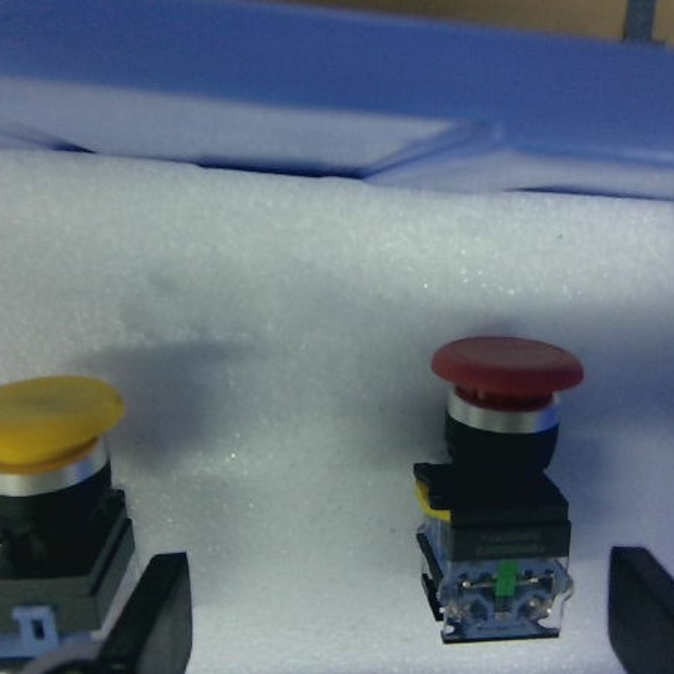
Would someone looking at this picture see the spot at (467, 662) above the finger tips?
No.
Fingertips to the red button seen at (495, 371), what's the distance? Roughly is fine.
0.05 metres from the fingertips.
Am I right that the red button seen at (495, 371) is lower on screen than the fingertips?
No.
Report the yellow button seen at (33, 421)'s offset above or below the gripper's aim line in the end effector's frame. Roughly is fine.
Go 0.03 metres up.
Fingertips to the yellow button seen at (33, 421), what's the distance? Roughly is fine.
0.09 metres from the fingertips.
